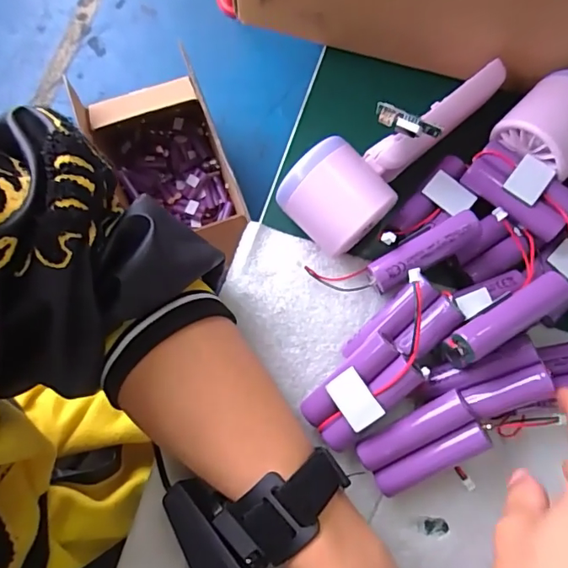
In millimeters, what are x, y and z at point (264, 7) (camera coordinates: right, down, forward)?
(-14, -191, 340)

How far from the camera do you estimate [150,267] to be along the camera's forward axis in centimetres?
24.2

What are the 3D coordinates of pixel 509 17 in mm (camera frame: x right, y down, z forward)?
(137, -162, 299)

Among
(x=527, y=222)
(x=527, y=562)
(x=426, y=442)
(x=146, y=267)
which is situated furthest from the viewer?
(x=527, y=222)

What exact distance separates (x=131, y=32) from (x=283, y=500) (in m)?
1.224

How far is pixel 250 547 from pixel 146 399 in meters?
0.091

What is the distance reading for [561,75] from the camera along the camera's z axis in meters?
0.306

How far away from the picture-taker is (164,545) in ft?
0.917

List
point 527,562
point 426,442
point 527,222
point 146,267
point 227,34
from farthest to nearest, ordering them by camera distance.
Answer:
point 227,34 > point 527,222 > point 426,442 > point 146,267 > point 527,562

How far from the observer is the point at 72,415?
1.382 ft

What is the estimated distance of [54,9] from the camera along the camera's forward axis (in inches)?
46.32

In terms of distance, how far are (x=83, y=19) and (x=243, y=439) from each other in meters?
1.249

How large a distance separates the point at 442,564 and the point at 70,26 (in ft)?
4.354

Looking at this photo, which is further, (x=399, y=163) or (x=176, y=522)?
(x=399, y=163)

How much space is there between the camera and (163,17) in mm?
1220

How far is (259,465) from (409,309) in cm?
11.9

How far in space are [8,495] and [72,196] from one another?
222 millimetres

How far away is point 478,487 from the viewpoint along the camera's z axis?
0.289 metres

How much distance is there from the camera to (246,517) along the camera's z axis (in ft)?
0.744

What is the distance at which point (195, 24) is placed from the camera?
3.979ft

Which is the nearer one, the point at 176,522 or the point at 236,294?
the point at 176,522

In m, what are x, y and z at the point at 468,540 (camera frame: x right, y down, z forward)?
(0.107, 0.149, 0.285)

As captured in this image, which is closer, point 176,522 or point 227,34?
point 176,522
